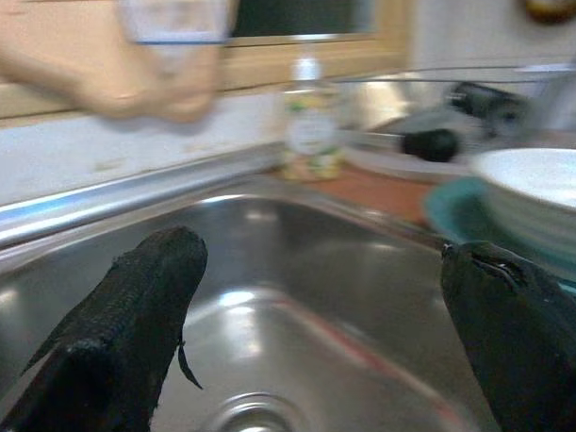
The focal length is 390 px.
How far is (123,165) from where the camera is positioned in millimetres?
473

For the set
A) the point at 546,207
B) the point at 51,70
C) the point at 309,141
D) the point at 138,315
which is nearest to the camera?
the point at 138,315

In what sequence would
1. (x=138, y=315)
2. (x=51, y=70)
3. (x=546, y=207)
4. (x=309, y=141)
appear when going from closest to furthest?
(x=138, y=315)
(x=546, y=207)
(x=51, y=70)
(x=309, y=141)

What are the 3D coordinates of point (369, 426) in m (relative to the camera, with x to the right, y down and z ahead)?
(0.076, 0.197, 0.354)

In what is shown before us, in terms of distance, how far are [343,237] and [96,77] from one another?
32.1 cm

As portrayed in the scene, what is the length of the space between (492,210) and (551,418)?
0.745 feet

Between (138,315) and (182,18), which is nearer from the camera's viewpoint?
(138,315)

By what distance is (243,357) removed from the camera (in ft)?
1.426

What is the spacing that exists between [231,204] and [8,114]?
0.821 ft

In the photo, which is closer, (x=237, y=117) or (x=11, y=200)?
(x=11, y=200)

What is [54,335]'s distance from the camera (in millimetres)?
59

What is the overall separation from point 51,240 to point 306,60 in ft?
1.154

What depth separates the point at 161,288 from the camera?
2.98 inches

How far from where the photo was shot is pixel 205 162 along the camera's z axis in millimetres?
531

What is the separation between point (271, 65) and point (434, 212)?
15.39 inches

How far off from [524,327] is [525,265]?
1.5 cm

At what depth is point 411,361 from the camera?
0.378 m

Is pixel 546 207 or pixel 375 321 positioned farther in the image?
pixel 375 321

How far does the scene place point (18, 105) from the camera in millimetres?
399

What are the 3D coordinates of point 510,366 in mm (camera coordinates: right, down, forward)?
(41, 28, 70)

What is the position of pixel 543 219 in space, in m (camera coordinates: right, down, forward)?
(0.149, 0.002, 0.221)

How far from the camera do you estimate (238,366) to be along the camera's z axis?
425mm

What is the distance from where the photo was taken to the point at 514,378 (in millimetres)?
69
